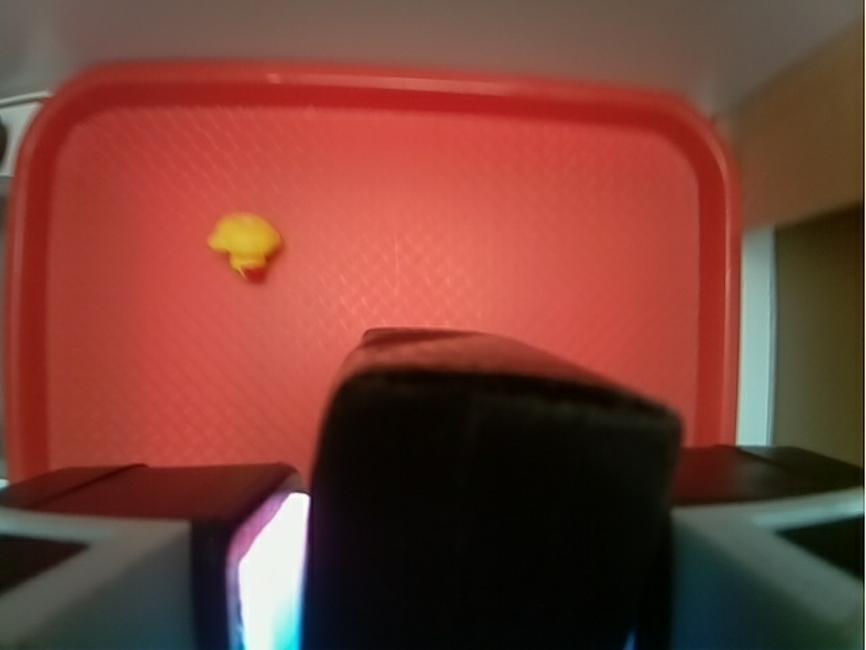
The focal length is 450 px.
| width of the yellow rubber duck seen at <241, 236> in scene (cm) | 2.9 |
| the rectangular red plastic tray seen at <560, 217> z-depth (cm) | 25.7 |
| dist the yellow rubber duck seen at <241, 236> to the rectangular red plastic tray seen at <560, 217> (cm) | 17.7 |
